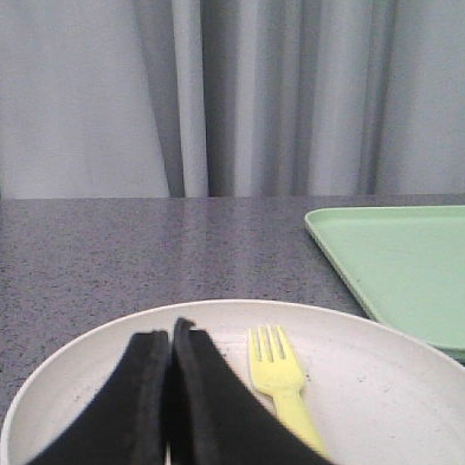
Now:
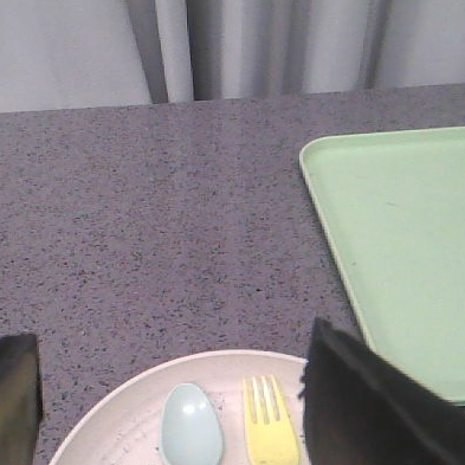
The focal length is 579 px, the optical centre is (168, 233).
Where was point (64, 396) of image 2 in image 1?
hidden
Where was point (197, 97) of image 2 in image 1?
[211, 194]
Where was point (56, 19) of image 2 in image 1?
[93, 117]
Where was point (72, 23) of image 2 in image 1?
[107, 120]
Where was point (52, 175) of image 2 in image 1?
[74, 230]
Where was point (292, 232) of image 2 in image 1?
[299, 263]
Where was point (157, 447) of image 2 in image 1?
hidden
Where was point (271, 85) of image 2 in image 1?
[279, 193]
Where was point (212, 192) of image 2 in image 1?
[223, 241]
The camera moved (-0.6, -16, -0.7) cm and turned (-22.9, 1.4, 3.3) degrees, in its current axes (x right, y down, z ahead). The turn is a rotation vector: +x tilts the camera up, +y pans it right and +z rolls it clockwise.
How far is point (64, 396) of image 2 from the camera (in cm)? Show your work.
In image 1: hidden, so can't triangulate
Depth ≈ 34.2 cm
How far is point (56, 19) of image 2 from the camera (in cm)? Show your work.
In image 1: (93, 117)
Lens distortion: small
With the camera's turn undone = (93, 117) rotated by (22.9, -1.4, -3.3) degrees = (48, -156)
Shift in y = -156 - 19 = -175 px
Pixels from centre = -156 - 233 = -389 px
Depth = (focal length · move down - pixels from centre · move ahead) / shift = (579 · (-16) - (-389) · (-0.7)) / (-175) = (-9264 - 272.3) / (-175) = -9536.3 / (-175) = 54.5 cm
